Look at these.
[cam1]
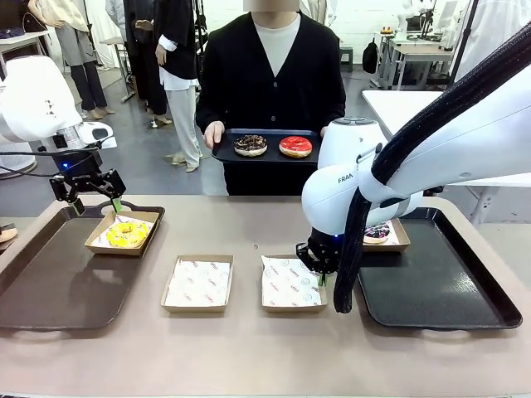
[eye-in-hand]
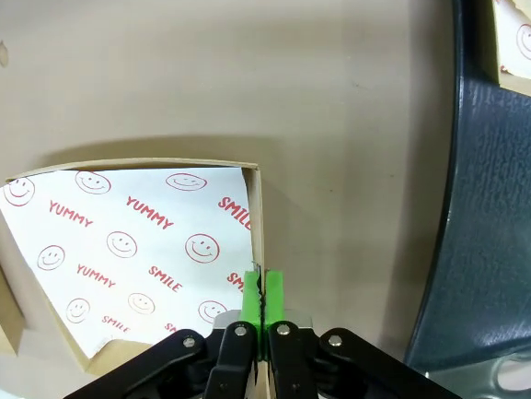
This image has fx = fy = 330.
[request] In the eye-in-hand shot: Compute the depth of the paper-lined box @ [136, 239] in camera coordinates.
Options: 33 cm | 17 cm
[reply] 17 cm
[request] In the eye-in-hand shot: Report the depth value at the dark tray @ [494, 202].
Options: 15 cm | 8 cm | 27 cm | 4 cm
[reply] 15 cm
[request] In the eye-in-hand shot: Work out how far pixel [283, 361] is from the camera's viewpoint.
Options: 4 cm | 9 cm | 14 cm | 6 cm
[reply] 9 cm
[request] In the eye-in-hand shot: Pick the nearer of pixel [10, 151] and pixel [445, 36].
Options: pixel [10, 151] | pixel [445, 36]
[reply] pixel [445, 36]
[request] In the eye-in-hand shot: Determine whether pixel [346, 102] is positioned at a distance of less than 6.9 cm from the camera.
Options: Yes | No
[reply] No
